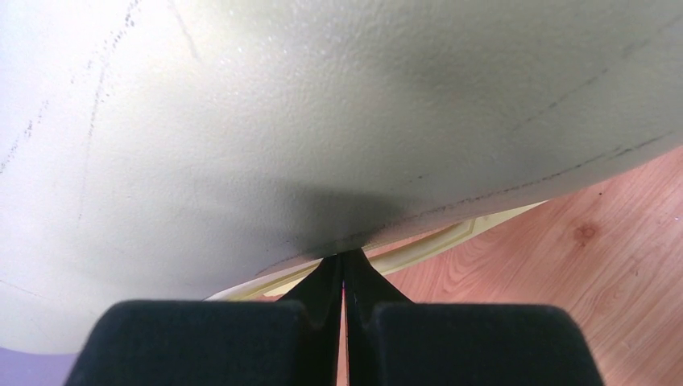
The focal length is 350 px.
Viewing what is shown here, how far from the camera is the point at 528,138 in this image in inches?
3.23

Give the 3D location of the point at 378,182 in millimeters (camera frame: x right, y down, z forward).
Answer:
(8, -4, 94)

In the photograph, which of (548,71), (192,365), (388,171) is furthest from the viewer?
(388,171)

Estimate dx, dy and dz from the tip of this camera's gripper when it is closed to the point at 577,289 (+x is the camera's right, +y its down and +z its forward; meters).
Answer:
(0.154, 0.044, 0.080)

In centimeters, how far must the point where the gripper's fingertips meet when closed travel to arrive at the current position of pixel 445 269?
15.2

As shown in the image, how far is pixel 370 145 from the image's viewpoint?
3.33 inches

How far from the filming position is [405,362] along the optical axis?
31 mm

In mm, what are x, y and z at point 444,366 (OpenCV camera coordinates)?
(9, 15, 31)

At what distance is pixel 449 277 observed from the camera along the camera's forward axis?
10.79 inches

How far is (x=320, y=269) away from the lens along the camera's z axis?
0.104m

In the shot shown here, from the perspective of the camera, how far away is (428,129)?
82mm

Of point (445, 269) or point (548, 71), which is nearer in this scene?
point (548, 71)

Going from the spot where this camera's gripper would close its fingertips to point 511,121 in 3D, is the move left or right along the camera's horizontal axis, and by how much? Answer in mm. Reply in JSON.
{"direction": "right", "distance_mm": 38}

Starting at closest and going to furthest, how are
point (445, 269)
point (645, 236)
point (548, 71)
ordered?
point (548, 71)
point (645, 236)
point (445, 269)

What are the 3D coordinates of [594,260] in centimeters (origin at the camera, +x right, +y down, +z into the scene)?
(15.9, 4.1, 22.1)

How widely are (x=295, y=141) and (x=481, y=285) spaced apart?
227 millimetres

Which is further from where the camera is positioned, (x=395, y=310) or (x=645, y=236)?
(x=645, y=236)

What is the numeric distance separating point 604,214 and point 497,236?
66 millimetres

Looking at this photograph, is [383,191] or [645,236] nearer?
[383,191]

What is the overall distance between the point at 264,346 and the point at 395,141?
0.062m

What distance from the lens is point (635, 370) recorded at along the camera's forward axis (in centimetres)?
22.0

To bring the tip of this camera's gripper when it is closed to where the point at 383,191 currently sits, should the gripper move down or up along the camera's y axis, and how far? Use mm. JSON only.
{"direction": "up", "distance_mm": 20}

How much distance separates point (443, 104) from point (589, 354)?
5.7 cm

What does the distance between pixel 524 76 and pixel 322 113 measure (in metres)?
0.043

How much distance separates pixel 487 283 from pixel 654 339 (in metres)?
0.100

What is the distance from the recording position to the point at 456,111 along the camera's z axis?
0.078m

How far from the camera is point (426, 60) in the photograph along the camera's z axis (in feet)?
0.230
